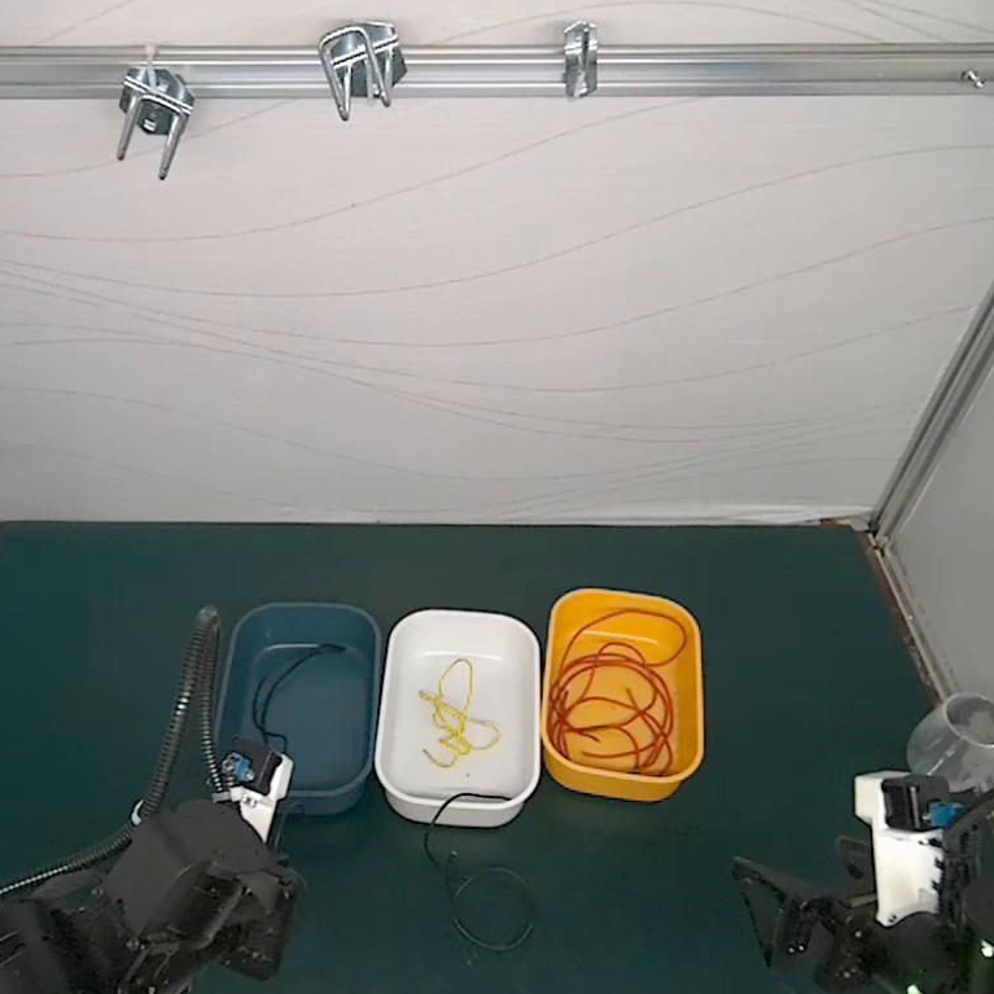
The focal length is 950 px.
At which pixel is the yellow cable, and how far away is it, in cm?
(451, 704), 101.9 cm
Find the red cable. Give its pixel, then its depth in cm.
(611, 696), 106.8 cm
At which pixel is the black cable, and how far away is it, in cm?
(325, 644), 110.0 cm
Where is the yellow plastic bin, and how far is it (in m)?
(624, 669), 1.098 m
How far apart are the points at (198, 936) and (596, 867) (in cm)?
52.3
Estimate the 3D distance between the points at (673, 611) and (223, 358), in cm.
58.6
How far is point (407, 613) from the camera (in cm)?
105.1
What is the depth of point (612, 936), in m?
0.899
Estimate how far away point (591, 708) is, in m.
1.043
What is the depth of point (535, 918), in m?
0.893
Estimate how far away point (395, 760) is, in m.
1.010
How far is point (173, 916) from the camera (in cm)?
48.3
